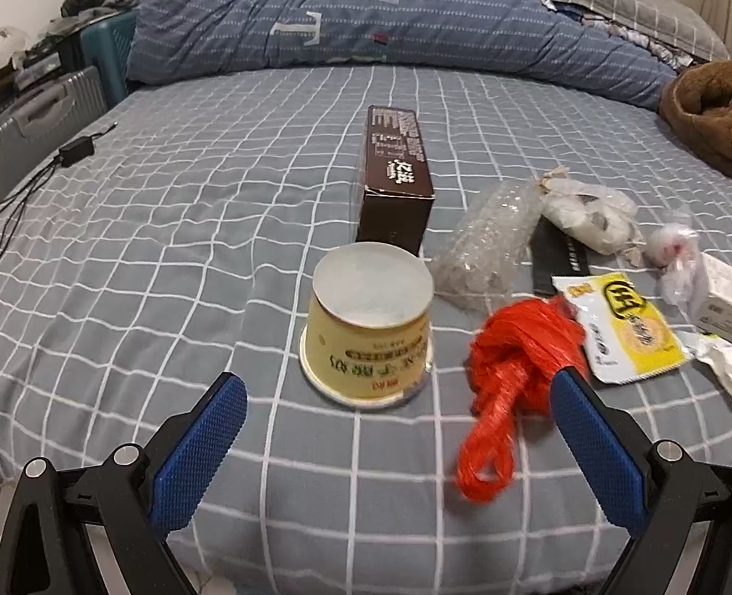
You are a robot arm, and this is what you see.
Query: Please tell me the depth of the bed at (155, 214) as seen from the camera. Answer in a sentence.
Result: The camera is separated from the bed at (155, 214) by 36.8 centimetres.
